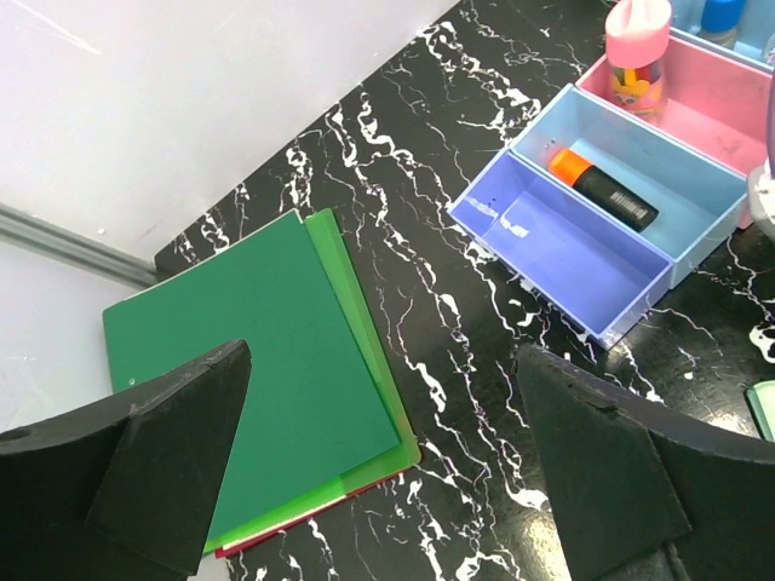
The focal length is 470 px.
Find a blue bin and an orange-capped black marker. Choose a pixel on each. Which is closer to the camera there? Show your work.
Blue bin: pixel (698, 196), depth ≈ 38.0 cm
Orange-capped black marker: pixel (569, 166), depth ≈ 43.6 cm
Comparison: 38.0 < 43.6
Answer: blue bin
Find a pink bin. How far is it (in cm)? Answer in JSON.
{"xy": [717, 105], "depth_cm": 39.2}
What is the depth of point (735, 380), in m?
0.35
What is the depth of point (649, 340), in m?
0.38
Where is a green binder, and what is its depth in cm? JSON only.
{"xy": [316, 420], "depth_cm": 46.9}
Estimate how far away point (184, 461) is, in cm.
10.5
